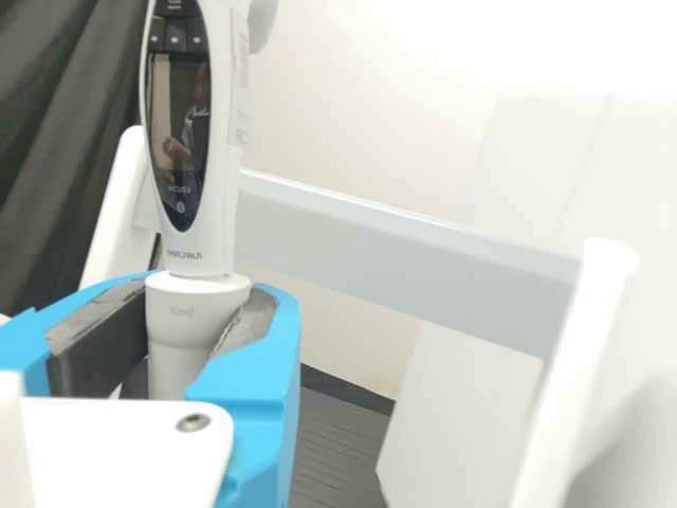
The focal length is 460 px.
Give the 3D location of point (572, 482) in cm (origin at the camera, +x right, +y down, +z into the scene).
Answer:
(14.6, 14.5, 29.5)

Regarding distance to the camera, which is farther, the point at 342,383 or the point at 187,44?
the point at 342,383

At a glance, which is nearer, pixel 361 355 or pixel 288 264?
pixel 288 264

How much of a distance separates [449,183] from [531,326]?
771mm

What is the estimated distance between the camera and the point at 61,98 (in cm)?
101.7

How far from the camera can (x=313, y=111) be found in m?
1.05

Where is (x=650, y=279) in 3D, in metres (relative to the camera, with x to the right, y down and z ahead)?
(0.171, 0.015, 0.261)

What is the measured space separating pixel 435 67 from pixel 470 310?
0.84 meters

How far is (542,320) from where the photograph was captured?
0.713 feet

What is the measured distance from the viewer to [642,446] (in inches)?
9.97

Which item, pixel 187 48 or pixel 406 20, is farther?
pixel 406 20

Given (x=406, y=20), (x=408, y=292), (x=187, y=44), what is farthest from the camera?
(x=406, y=20)

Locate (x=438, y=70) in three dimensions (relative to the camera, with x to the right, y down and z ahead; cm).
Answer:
(19.4, -37.4, 94.4)

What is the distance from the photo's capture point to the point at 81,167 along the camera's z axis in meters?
1.04

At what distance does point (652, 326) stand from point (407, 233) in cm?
14.8

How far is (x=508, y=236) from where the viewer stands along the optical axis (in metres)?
0.40

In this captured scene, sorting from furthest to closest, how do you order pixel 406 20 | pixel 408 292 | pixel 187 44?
pixel 406 20 > pixel 408 292 > pixel 187 44

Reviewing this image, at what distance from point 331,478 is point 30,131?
0.97 metres

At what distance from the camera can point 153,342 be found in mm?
117

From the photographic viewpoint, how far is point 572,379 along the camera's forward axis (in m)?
0.21

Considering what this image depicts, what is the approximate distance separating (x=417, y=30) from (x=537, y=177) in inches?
27.77

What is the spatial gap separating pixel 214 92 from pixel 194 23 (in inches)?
0.55

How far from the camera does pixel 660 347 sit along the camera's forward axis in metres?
0.25
